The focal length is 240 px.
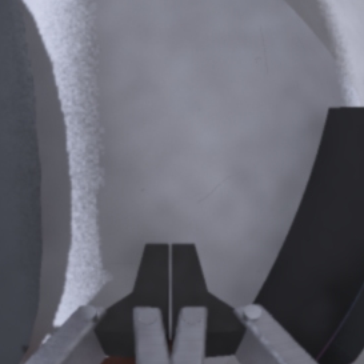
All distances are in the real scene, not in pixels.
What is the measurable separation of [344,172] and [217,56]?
0.258ft

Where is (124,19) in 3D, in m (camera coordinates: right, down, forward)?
(-0.020, -0.061, 0.072)

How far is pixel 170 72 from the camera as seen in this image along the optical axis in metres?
0.082

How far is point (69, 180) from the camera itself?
0.076 metres

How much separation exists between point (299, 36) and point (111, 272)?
0.482 ft

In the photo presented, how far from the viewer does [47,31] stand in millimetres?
63

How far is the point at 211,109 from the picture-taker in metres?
0.090

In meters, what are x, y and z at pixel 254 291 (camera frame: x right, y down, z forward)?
(0.040, 0.059, 0.117)

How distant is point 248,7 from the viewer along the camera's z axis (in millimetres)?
89

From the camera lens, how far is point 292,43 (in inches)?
3.96

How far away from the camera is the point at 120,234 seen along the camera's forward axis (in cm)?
8.6

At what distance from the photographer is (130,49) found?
0.076m

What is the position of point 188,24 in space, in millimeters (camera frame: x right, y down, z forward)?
(4, -63, 81)

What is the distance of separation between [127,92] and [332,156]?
0.102 m

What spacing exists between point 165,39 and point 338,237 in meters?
0.109

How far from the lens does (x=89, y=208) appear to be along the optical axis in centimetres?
8.0

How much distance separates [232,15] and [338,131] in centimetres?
7.8
